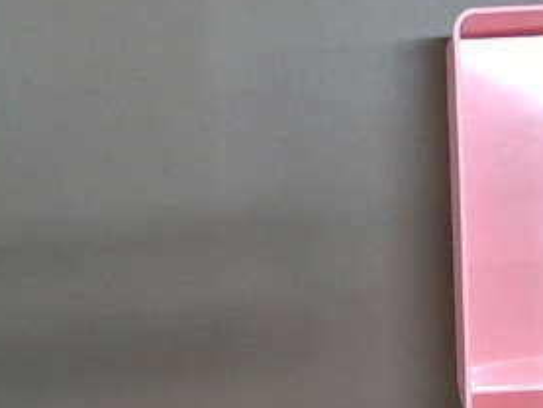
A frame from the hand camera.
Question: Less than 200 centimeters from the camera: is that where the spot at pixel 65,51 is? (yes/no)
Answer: yes

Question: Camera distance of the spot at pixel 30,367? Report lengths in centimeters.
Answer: Depth: 67.1 centimeters.

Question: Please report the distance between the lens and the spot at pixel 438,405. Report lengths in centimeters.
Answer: The spot at pixel 438,405 sits about 64.4 centimeters away.

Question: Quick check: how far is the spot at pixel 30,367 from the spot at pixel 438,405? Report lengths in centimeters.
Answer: Just about 35.5 centimeters.

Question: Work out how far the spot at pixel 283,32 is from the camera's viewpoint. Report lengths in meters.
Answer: Its depth is about 0.617 meters.

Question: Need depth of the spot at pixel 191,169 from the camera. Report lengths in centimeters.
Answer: About 63.7 centimeters.

